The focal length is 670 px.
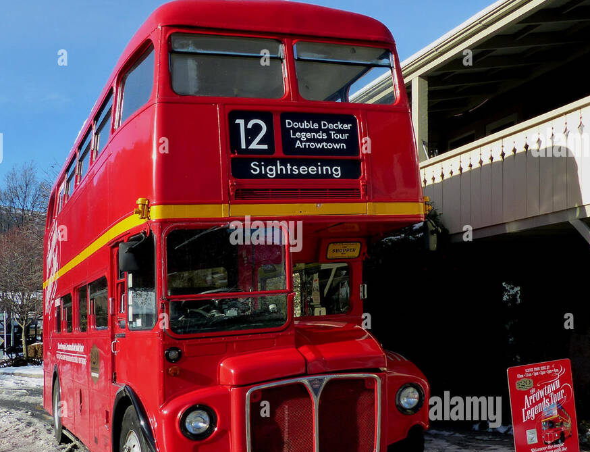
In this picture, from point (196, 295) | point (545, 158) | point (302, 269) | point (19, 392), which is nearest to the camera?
point (196, 295)

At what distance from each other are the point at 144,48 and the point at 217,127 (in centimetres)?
114

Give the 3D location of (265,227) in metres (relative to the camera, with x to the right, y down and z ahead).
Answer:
(-0.25, 0.01, 5.80)

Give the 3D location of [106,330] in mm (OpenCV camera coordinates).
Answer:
(-1985, 1092, 6954)

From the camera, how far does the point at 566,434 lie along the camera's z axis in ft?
21.0

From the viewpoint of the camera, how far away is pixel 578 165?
9.43m

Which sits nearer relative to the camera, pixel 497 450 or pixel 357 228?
pixel 357 228

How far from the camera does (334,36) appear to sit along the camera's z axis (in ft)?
21.3

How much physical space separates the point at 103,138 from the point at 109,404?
2947 mm

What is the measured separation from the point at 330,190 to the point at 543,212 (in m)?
5.10

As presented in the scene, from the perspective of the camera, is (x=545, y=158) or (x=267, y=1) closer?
(x=267, y=1)

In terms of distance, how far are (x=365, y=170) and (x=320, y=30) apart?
4.60 ft

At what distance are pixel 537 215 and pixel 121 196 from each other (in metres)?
6.44

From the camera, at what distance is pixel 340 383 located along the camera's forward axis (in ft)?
18.5

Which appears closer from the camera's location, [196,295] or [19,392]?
[196,295]

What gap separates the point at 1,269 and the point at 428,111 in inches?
1166

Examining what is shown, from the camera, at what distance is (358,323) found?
269 inches

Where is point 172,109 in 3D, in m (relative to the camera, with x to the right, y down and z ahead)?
(-1.02, -0.96, 5.61)

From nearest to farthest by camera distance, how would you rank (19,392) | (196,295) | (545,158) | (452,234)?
(196,295), (545,158), (452,234), (19,392)

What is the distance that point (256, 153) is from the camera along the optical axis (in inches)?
229

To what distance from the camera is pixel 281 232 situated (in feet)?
19.2

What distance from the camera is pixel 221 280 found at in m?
5.58

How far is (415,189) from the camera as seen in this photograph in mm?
6335
